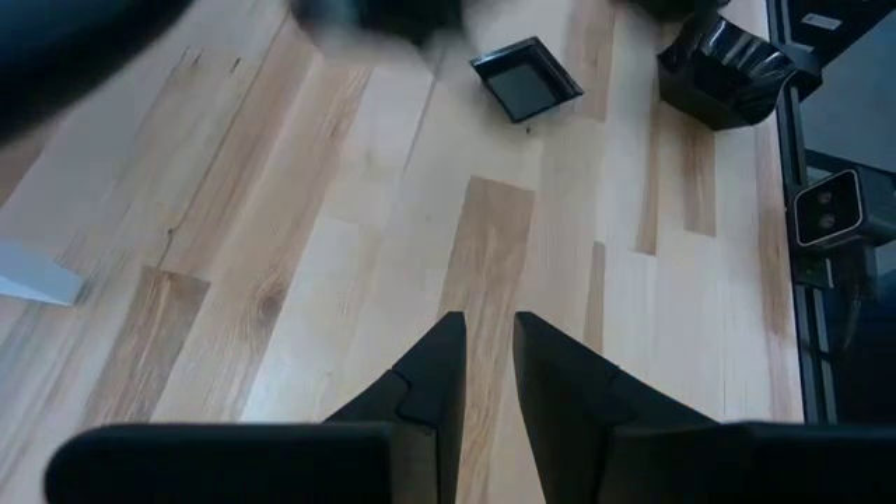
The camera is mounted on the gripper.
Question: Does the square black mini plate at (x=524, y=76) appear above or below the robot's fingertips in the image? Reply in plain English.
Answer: In the image, the square black mini plate at (x=524, y=76) is above the robot's fingertips.

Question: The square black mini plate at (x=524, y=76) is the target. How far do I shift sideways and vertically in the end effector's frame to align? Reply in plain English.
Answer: To line the gripper up with the square black mini plate at (x=524, y=76) in its own frame, it should move 4.4 cm right and 6.7 cm up.

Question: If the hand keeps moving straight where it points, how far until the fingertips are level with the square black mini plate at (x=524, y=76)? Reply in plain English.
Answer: To be level with the square black mini plate at (x=524, y=76), the gripper must still advance 27.1 cm.

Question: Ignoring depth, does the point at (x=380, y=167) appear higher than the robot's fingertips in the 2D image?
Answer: Yes.

